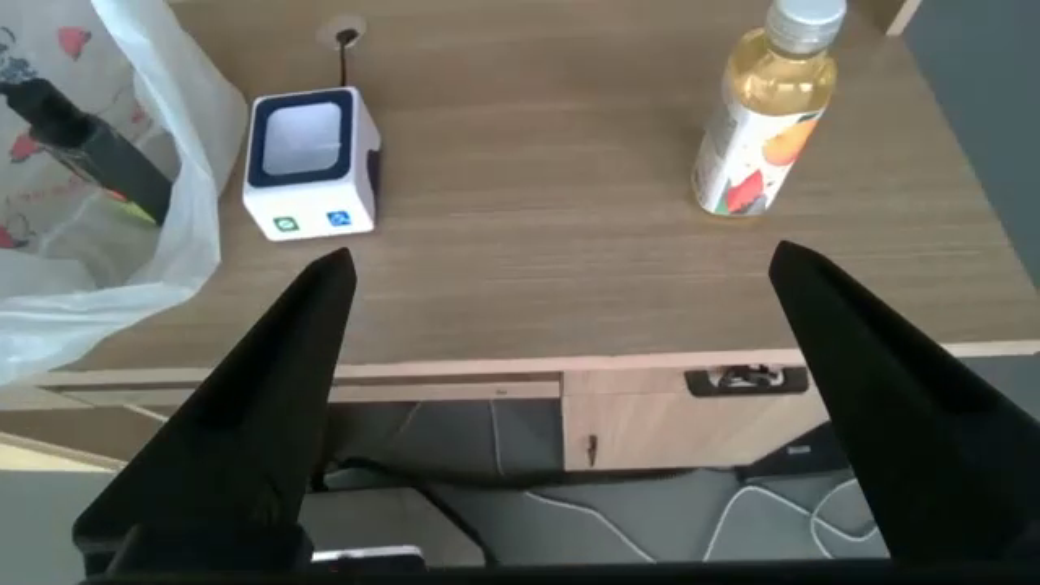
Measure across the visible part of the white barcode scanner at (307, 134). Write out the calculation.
Physical size ~ 10.7 cm
Edge pixels: (251, 134), (379, 134)
Size in pixels = 379 - 251 = 128 px
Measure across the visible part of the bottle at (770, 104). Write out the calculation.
Physical size ~ 6.2 cm
Edge pixels: (722, 88), (816, 119)
Size in pixels = sqrt((816 - 722)**2 + (119 - 88)**2) = 99 px
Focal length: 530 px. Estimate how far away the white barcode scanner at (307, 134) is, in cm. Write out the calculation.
Depth = focal length * physical size / size in pixels = 530 * 10.7 / 128 = 44.3 cm
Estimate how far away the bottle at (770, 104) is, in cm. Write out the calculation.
Depth = focal length * physical size / size in pixels = 530 * 6.2 / 99 = 33.2 cm
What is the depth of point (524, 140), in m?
0.507
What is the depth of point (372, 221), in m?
0.460
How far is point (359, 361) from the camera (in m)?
0.411
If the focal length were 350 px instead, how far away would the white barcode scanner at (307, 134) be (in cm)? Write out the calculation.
Depth = focal length * physical size / size in pixels = 350 * 10.7 / 128 = 29.3 cm
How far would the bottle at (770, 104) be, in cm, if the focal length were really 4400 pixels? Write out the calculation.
Depth = focal length * physical size / size in pixels = 4400 * 6.2 / 99 = 275.6 cm
